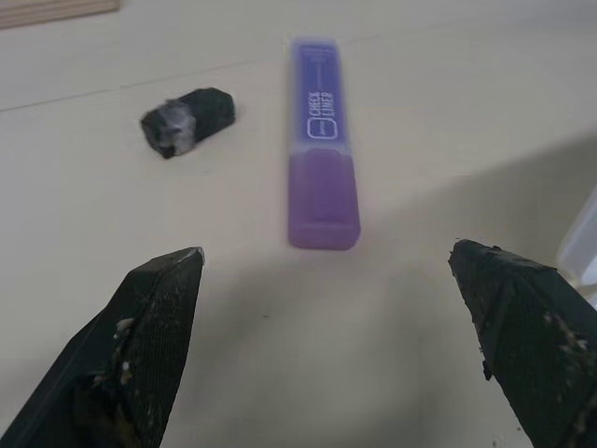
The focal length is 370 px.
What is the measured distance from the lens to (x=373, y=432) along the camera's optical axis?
0.104m

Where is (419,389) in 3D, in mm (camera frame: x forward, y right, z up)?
(107, 35, -48)

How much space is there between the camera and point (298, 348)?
0.117 meters

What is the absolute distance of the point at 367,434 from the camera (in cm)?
10.4

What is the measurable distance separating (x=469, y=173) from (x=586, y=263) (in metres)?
0.063

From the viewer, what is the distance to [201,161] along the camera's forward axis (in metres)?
0.160

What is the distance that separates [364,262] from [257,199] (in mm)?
50

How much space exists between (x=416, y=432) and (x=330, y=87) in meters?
0.139

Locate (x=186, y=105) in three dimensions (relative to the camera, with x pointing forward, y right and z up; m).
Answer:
(0.154, -0.047, 0.051)

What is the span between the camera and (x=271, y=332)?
0.119m

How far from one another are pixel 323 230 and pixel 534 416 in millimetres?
79

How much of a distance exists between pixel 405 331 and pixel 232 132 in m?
0.113

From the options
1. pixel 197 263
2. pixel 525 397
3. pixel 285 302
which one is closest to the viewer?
pixel 525 397

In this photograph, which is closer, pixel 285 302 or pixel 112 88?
pixel 285 302

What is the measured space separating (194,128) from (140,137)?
0.096 ft

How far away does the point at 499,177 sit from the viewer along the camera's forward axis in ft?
0.527

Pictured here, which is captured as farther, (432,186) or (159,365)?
(432,186)

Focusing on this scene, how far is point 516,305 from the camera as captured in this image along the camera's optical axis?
0.072 m

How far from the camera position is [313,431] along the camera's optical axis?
4.09 inches

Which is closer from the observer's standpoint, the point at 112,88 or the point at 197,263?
the point at 197,263

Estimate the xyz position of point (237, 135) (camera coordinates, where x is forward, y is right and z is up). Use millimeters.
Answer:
(169, -28, 41)

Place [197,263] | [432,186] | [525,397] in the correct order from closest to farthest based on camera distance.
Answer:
[525,397] → [197,263] → [432,186]

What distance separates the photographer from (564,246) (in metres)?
0.120
